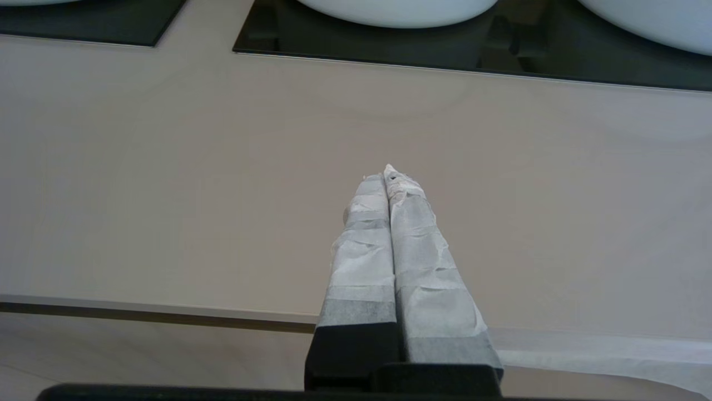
Input: closest to cam between the spot at (x=430, y=24) and the bare counter at (x=167, y=167)?
Output: The bare counter at (x=167, y=167)
Input: closest to cam between the spot at (x=583, y=27) and the spot at (x=121, y=184)?
Output: The spot at (x=121, y=184)
Input: closest to cam between the spot at (x=157, y=135) and the spot at (x=680, y=55)?
Output: The spot at (x=157, y=135)
Input: closest to cam between the spot at (x=609, y=140) and the spot at (x=194, y=186)?
Output: The spot at (x=194, y=186)
Input: Estimate, in the real 3D scene, the distance from the spot at (x=194, y=186) to the bare counter at (x=167, y=167).
Output: 0.032 m
Input: how far apart the spot at (x=583, y=27) and the spot at (x=157, y=135)
Output: 0.478 m
